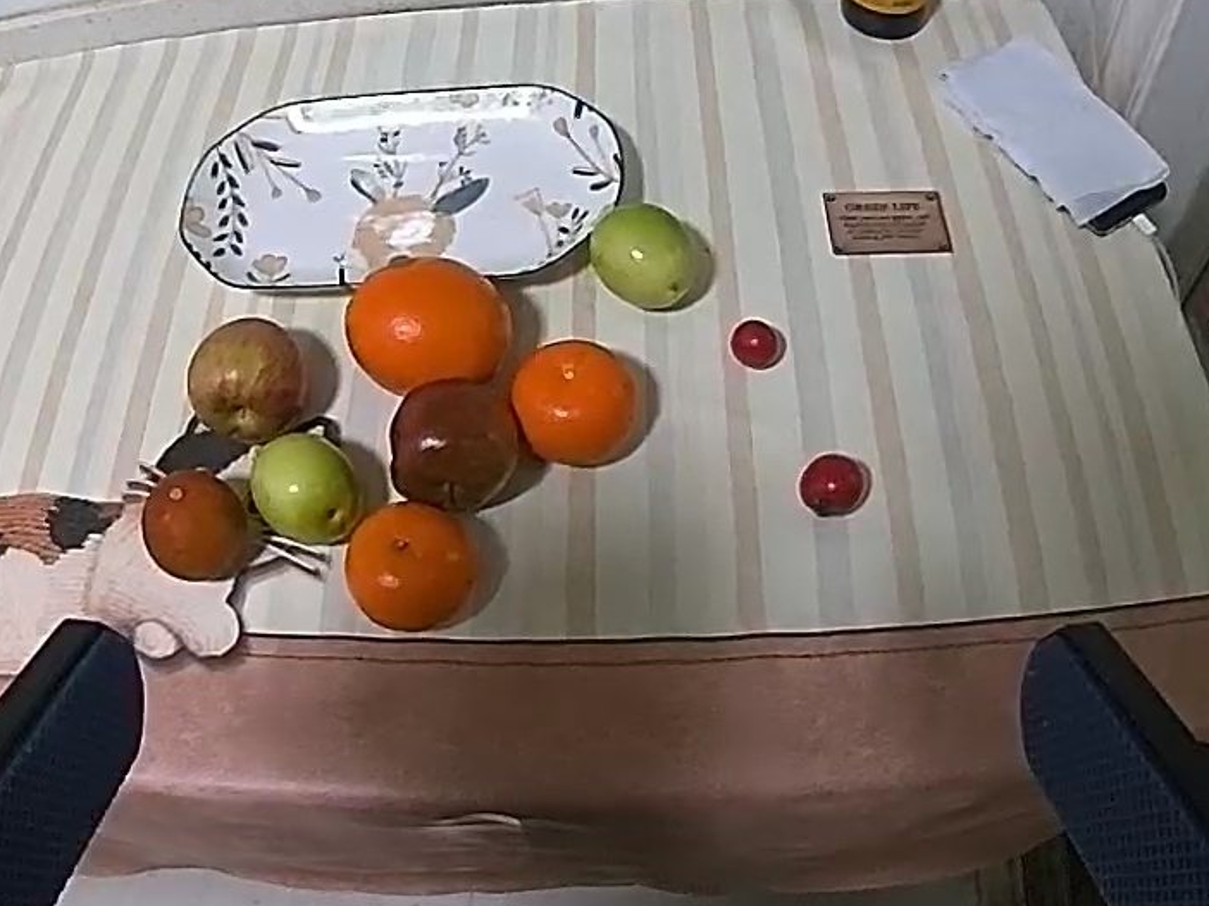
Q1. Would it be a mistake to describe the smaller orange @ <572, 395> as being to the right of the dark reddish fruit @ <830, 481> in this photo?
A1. Yes

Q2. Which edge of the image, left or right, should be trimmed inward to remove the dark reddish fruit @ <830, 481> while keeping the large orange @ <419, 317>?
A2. Right

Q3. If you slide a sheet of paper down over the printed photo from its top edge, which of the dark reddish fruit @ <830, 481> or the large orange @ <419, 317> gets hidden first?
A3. The large orange

